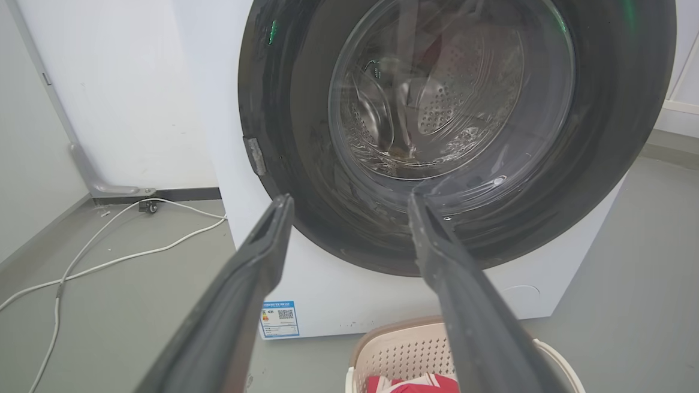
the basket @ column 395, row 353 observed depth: 51cm
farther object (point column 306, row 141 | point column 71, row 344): point column 71, row 344
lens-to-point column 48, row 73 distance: 84cm
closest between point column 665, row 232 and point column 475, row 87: point column 475, row 87
